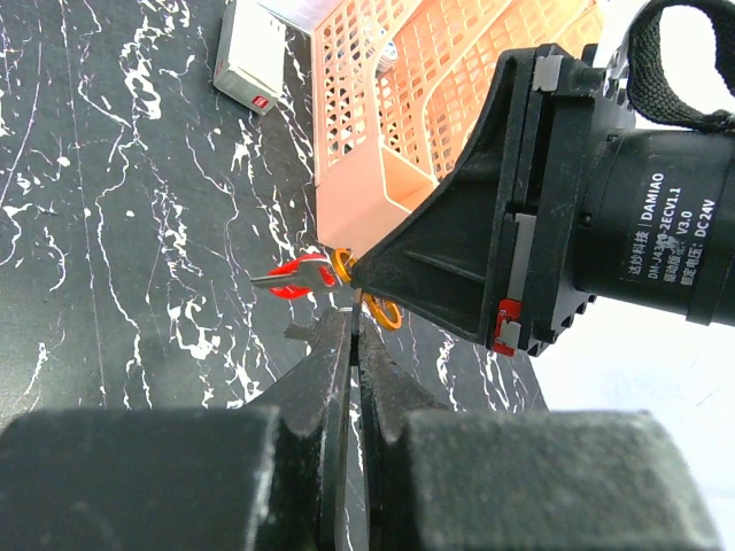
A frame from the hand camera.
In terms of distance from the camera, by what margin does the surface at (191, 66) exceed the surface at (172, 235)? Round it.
8 cm.
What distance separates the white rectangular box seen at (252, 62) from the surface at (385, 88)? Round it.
21 cm.
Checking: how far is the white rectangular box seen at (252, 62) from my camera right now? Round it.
40 cm.
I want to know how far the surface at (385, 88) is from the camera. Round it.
57 cm.
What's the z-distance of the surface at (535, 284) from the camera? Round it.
14 cm.
